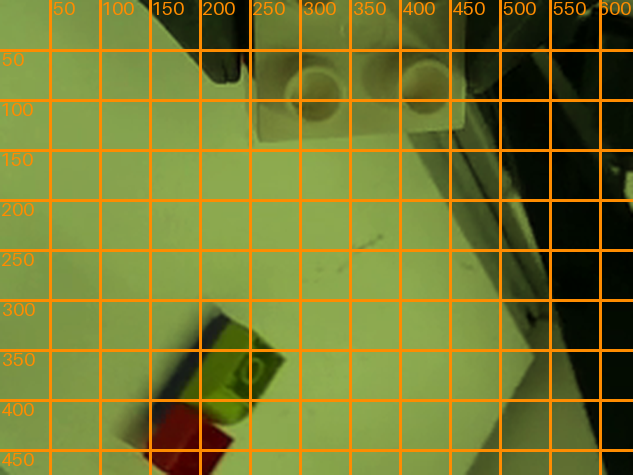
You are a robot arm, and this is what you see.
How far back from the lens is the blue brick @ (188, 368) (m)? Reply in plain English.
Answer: Its depth is about 0.474 m.
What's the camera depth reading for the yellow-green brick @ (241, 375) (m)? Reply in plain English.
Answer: The depth is 0.462 m.
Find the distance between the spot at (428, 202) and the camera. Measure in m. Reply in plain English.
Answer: I'd say 0.591 m.
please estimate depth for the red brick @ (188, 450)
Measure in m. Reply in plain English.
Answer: It's roughly 0.449 m from the lens.
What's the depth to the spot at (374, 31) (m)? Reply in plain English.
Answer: 0.129 m.
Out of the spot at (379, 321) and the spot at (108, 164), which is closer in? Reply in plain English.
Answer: Closer: the spot at (108, 164)
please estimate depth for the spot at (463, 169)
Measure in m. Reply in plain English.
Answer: I'd estimate 0.604 m.
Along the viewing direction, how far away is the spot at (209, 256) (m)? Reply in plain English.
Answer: Roughly 0.463 m.
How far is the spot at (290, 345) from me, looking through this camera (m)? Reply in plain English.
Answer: It's 0.530 m away.
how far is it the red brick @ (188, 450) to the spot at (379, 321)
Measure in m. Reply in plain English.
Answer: Somewhere around 0.180 m.
